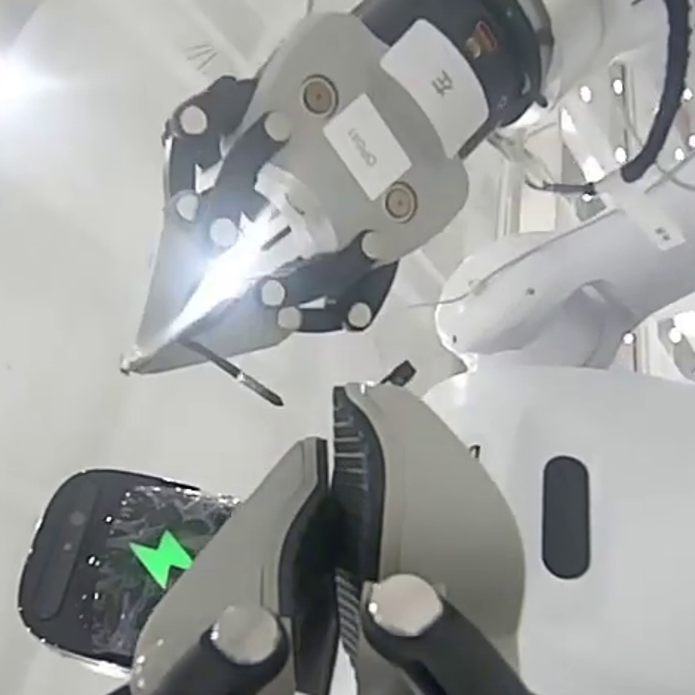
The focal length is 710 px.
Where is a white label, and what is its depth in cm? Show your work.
Pixel: (359, 135)
Opposite edges: (342, 110), (393, 183)
Apparent size = sqrt((393 - 342)**2 + (183 - 110)**2) = 89 px
True size ~ 2.7 cm
Depth = focal length * true size / apparent size = 710 * 2.7 / 89 = 21.5 cm
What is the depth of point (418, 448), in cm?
10.9
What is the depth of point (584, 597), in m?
0.351
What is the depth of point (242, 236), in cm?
21.1
